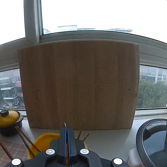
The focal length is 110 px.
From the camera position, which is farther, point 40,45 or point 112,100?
point 112,100

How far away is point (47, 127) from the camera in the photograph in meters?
0.50

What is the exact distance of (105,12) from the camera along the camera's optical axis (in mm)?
488

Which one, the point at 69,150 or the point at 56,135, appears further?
the point at 56,135

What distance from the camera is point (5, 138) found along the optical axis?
1.260ft

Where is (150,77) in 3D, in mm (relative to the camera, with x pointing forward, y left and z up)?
(585, -426, 52)

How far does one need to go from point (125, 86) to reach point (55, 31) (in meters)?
0.43

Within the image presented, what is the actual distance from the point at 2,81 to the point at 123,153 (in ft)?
2.60

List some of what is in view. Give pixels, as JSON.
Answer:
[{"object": "thin metal handle", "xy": [65, 125]}]

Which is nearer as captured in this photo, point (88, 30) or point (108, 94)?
point (108, 94)

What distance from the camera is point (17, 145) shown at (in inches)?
14.14

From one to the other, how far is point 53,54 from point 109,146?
457 millimetres

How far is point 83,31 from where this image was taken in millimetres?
490

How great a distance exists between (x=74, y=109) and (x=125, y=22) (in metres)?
0.55

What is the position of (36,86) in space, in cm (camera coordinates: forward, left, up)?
(45.8, 21.1, -0.9)

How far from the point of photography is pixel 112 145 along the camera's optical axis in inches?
15.82

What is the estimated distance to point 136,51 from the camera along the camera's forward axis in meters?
0.44

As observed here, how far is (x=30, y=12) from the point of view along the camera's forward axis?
0.40 m
